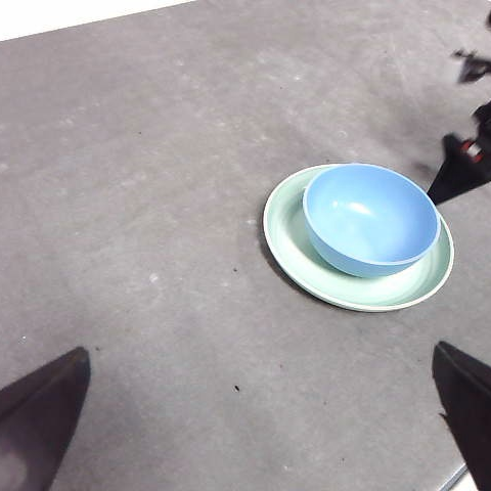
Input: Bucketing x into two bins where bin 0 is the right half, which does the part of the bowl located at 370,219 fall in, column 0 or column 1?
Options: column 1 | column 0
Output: column 0
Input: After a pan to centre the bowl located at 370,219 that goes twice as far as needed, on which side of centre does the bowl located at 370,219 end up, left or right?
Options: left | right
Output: left
